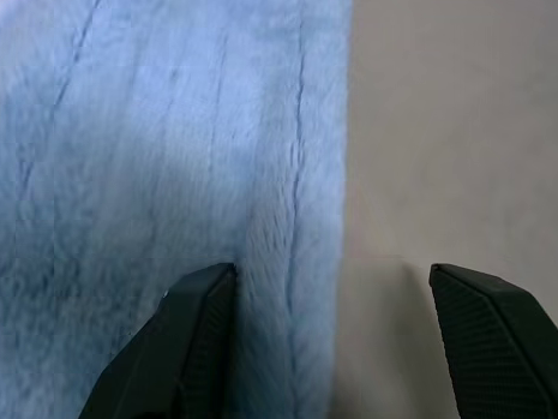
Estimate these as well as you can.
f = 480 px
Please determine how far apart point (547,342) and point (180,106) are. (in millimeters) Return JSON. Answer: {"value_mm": 97}
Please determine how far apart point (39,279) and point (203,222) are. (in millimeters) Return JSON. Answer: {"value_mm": 34}
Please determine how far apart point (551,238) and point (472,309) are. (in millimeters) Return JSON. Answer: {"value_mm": 67}
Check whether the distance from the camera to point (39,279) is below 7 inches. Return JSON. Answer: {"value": true}
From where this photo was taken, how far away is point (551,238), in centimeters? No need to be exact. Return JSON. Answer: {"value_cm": 13}
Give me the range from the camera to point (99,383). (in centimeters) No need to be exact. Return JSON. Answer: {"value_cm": 6}
